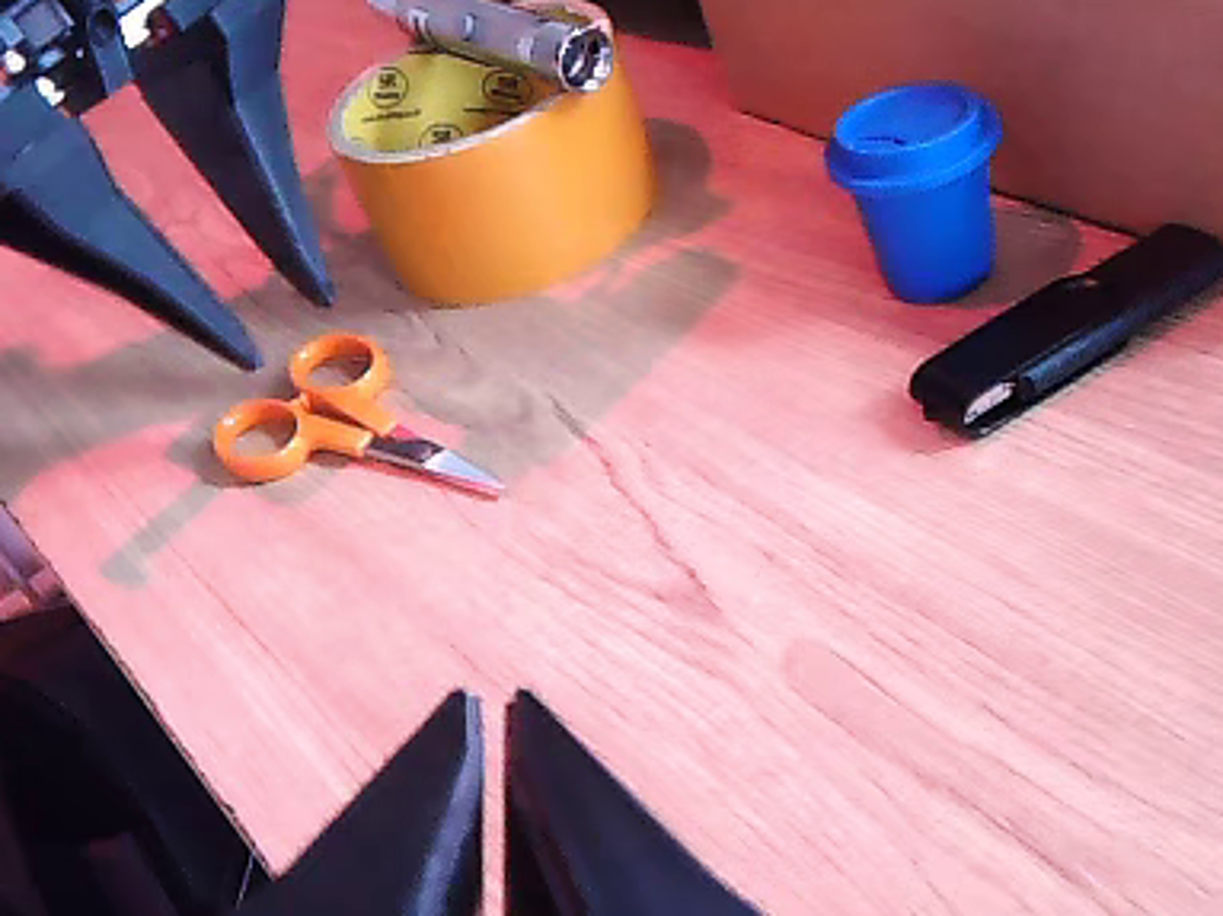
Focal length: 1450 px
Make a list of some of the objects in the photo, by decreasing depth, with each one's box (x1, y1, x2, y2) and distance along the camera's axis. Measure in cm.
1. orange-handled scissors: [214, 332, 505, 498], 40.5 cm
2. yellow tape roll: [329, 51, 655, 306], 38.4 cm
3. blue plastic cup: [827, 83, 1003, 303], 31.1 cm

